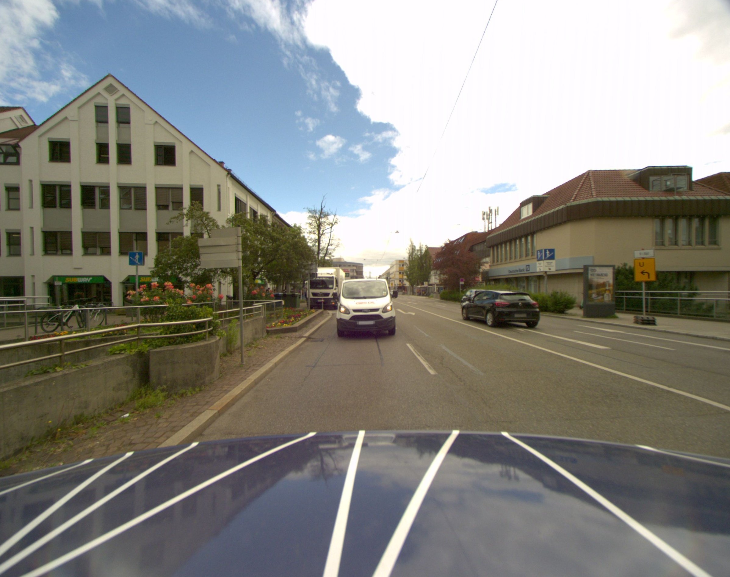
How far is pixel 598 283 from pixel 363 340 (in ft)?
40.0

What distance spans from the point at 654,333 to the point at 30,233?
1398 inches

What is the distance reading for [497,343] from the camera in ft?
26.2

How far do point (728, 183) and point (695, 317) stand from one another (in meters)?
19.6

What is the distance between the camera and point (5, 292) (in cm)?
2110

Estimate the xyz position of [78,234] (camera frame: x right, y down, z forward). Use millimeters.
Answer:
(-20497, -3887, 19715)

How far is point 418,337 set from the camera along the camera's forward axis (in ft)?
31.1

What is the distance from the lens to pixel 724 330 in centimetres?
1026

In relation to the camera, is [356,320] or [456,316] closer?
[356,320]

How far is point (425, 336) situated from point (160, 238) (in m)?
24.5

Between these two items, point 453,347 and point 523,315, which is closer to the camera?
point 453,347

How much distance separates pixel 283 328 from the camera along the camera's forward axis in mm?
10531

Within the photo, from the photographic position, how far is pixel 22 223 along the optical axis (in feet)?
65.8

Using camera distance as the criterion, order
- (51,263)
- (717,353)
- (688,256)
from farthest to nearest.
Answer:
(688,256), (51,263), (717,353)

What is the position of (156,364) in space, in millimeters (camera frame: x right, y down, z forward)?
(-2892, 1057, 3802)

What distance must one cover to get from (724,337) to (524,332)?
5.69m

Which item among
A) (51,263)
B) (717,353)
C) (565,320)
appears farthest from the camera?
(51,263)

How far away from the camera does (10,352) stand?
7.19 metres

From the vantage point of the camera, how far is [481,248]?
52907 mm

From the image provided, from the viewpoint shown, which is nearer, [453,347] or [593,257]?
[453,347]

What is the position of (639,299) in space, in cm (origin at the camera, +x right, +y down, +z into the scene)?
(1562, 62, 1598)

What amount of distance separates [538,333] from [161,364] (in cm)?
1084

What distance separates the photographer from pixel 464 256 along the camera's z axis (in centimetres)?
3648
